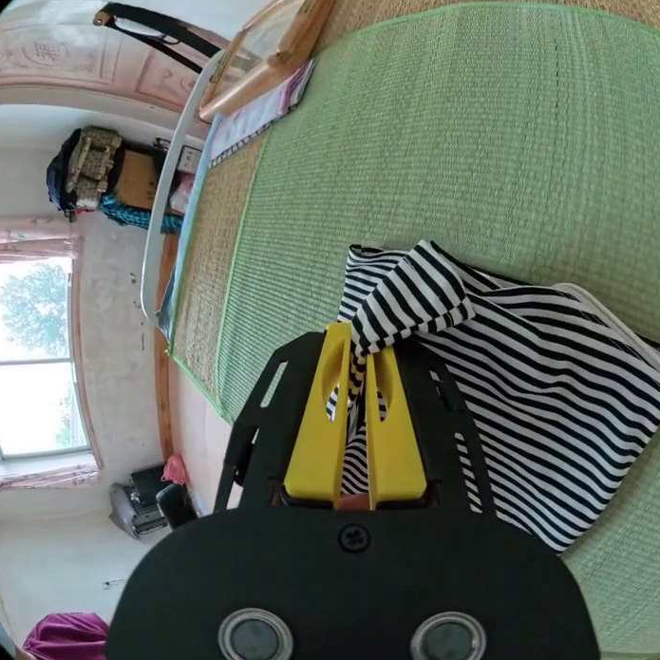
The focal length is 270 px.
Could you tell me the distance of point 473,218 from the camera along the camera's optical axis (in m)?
0.239

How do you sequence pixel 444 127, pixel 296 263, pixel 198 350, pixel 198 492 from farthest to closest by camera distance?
1. pixel 198 492
2. pixel 198 350
3. pixel 296 263
4. pixel 444 127

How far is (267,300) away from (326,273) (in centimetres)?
14.8

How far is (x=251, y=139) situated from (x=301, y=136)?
21.2cm

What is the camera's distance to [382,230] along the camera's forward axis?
1.033ft

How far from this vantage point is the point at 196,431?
2.788 m

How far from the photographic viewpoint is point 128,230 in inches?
95.36

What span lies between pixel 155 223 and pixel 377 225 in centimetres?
84.9

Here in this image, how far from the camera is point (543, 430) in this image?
0.603ft

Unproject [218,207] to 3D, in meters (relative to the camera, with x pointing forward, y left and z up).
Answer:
(0.639, 0.301, 0.324)

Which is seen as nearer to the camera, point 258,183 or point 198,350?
point 258,183

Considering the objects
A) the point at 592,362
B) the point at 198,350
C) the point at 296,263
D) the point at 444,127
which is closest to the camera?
the point at 592,362

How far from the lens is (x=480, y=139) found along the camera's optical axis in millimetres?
224

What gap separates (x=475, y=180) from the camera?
0.770ft

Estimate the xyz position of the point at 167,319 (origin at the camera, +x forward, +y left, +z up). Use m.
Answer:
(0.853, 0.577, 0.038)

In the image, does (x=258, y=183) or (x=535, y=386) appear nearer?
(x=535, y=386)

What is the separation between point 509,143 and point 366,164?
192 millimetres

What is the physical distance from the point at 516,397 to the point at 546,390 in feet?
0.097

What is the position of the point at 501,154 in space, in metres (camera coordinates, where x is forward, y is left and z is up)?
(0.211, -0.180, 0.191)

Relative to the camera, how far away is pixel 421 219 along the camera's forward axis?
280mm

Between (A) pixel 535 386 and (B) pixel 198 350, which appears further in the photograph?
(B) pixel 198 350

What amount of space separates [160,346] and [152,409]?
3.390 ft

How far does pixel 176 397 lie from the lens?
3.189 metres
